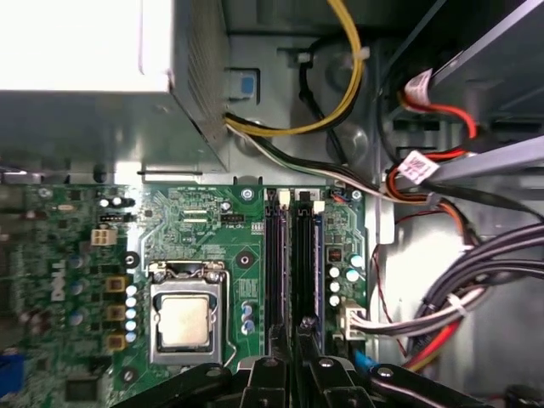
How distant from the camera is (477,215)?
0.187m

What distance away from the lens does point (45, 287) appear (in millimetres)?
217

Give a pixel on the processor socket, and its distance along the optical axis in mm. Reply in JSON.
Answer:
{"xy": [183, 322], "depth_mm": 214}

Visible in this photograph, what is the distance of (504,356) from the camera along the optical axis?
9.59 inches

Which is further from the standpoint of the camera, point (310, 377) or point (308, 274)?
point (308, 274)

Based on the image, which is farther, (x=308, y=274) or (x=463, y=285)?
(x=308, y=274)

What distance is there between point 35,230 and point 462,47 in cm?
26.4

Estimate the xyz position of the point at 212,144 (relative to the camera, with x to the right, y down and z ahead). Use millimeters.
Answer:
(-27, -29, 152)

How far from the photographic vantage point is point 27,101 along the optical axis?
90mm

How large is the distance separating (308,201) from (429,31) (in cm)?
11.4

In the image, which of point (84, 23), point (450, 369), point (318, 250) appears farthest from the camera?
point (450, 369)

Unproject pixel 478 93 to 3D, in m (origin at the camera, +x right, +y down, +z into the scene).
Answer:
(0.115, -0.063, 0.184)

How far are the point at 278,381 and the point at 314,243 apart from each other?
12.4 cm

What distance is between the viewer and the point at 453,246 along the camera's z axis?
244 mm

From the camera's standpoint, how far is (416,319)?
0.178 m

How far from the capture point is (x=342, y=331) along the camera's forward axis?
0.210 meters

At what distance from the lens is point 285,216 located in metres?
0.218

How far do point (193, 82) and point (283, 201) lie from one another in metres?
0.112
